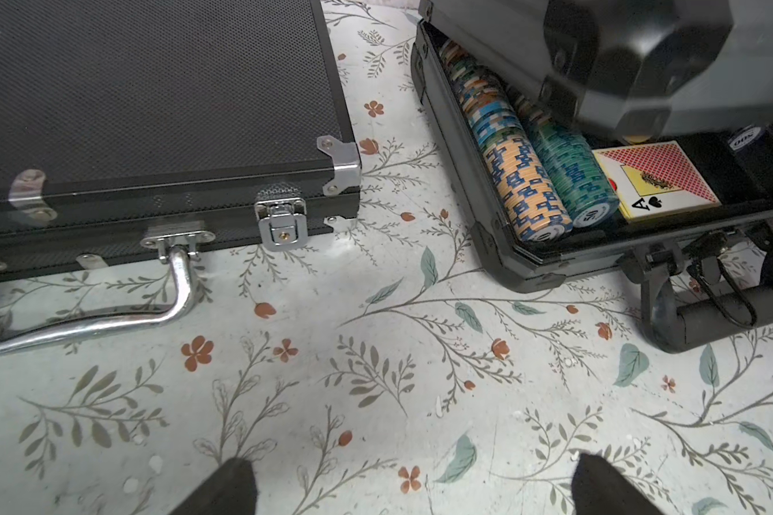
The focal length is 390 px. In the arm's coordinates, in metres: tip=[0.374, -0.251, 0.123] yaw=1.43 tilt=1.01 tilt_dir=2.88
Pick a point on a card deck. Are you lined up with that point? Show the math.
Card deck: pixel (658, 182)
Going straight down, the gripper lands at: (381, 488)
Offset right in the picture ≈ 0.190 m
Offset up in the picture ≈ 0.182 m
Picture right, in the arm's axes = (cos(yaw), sin(yaw)) = (cos(1.43), sin(1.43)) = (0.140, 0.990)
Picture up, in the arm's axes = (-sin(yaw), cos(yaw)) = (-0.990, 0.140)
Move = offset right × picture right + offset up × picture up = 0.190 × (0.140, 0.990) + 0.182 × (-0.990, 0.140) = (-0.154, 0.214) m
Target = tip + move = (0.374, -0.251) + (-0.154, 0.214) = (0.220, -0.037) m
Distance to move = √((-0.154)² + 0.214²) = 0.264 m
Lined up (within 0.02 m)? 0.264 ≥ 0.02, so no
